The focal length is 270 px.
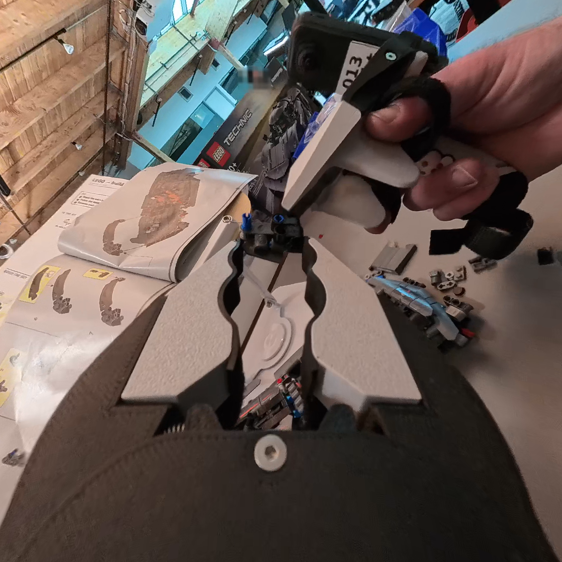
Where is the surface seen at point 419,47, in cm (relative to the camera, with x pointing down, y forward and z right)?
(-15.2, 16.8, 9.0)

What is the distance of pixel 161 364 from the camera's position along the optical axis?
2.76 inches

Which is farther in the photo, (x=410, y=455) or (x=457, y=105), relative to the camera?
(x=457, y=105)

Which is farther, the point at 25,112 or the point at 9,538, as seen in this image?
the point at 25,112

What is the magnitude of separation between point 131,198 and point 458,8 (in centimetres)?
288.7

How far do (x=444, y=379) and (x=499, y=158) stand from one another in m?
0.18

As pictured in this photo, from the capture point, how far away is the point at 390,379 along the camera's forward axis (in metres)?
0.07

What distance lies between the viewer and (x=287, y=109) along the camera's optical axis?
0.63 metres

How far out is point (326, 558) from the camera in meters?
0.04

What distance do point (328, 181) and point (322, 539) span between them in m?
0.17

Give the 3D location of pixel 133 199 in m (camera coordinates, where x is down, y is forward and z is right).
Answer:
(-0.128, 0.396, -0.228)

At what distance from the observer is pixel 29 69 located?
3.27m

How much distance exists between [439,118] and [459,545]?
0.558ft

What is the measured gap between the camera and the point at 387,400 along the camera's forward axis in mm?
64

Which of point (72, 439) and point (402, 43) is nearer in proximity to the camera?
point (72, 439)

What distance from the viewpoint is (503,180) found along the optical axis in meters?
0.17

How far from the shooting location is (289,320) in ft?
1.41

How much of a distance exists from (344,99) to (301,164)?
4.1cm

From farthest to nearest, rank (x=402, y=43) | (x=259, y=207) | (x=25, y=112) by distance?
(x=25, y=112), (x=259, y=207), (x=402, y=43)

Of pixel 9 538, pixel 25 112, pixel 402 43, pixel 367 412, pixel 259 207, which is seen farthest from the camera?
pixel 25 112

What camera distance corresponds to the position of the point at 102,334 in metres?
0.27

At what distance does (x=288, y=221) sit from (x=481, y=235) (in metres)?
0.14

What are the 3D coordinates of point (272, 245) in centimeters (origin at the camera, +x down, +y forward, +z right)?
(-1.9, 13.4, -0.5)
